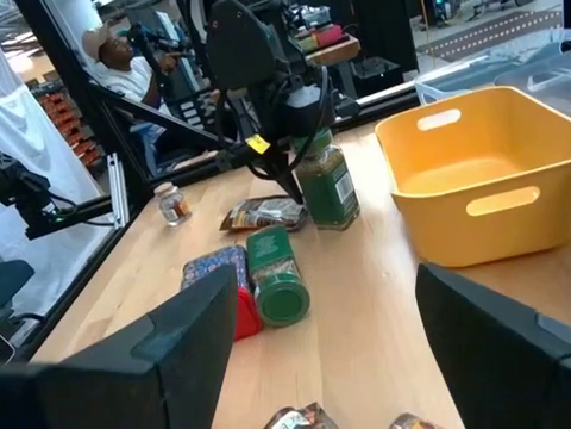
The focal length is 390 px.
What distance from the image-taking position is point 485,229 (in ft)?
0.931

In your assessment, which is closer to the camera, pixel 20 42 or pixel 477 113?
pixel 477 113

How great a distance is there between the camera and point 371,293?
0.329m

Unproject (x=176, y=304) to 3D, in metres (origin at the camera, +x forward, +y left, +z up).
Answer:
(0.077, 0.022, -0.018)

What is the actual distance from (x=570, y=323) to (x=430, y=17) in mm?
4513

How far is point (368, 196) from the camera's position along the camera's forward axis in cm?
48.0

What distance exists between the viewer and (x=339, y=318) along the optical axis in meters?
0.318

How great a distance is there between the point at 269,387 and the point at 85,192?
10.493 feet

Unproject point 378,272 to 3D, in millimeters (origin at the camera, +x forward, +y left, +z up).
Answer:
(350, -85, -53)

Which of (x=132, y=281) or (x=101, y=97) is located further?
(x=101, y=97)

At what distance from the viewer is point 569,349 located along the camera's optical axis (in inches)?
2.35

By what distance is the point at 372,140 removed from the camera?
63.6cm

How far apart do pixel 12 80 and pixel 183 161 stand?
268.2cm

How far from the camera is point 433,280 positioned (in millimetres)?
95

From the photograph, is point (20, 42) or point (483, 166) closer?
point (483, 166)

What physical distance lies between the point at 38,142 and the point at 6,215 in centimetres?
82.9

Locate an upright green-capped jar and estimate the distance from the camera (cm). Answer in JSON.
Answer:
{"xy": [328, 185], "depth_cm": 40.0}

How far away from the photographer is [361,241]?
40.2 cm
